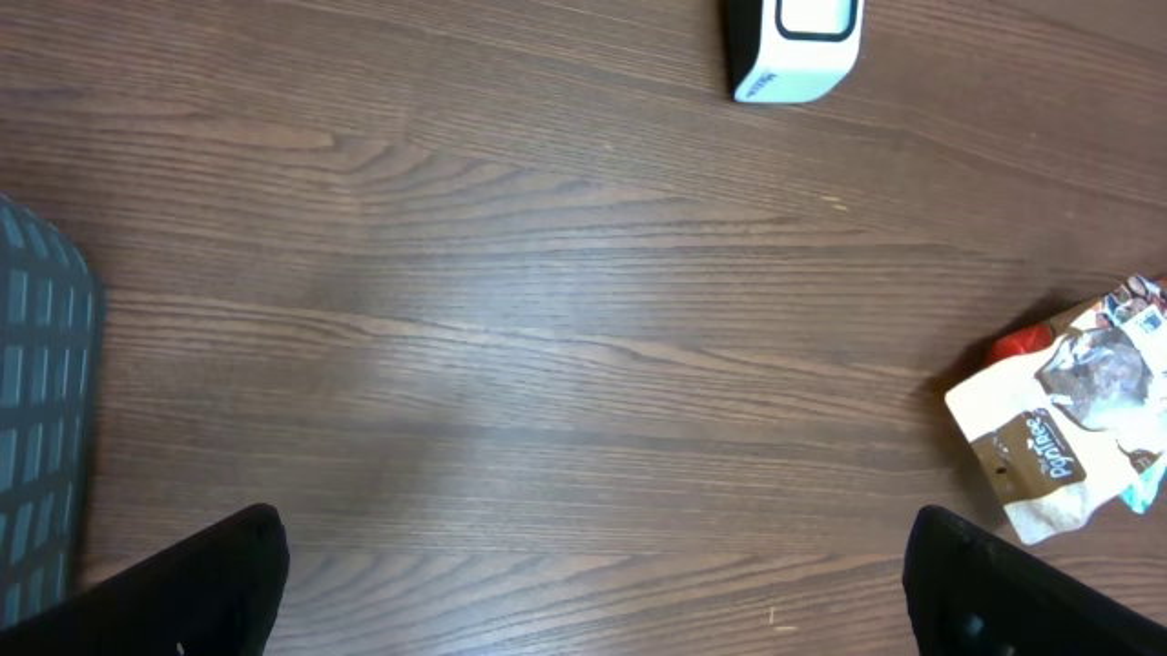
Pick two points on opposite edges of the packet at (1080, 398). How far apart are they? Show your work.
True size ≈ 18.2 cm
Endpoints: (1045, 325), (1135, 510)
Size in the image = √((1135 - 1045)² + (510 - 325)²) = 206 px
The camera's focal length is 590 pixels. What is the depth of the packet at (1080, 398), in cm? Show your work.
Distance = focal length × true size / size in the image = 590 × 18.2 / 206 = 52.1 cm
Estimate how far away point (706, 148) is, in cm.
49.1
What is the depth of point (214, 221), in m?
0.386
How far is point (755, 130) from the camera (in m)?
0.505
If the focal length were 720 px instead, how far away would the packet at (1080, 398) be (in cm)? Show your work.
Distance = focal length × true size / size in the image = 720 × 18.2 / 206 = 63.6 cm
